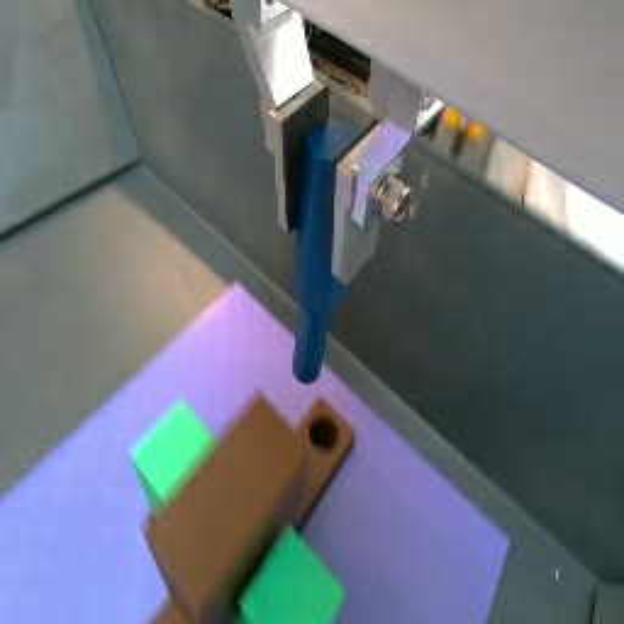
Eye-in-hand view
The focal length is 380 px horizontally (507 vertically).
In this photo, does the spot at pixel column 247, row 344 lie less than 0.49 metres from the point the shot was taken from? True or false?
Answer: True.
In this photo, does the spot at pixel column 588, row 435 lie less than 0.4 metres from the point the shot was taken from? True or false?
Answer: True.
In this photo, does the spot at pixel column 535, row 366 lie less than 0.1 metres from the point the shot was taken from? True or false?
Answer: False.
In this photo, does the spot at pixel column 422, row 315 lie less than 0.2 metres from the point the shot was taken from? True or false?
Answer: False.
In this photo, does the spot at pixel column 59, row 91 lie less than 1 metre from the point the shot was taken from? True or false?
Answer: True.
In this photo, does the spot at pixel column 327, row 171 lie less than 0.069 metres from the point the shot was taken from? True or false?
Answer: False.
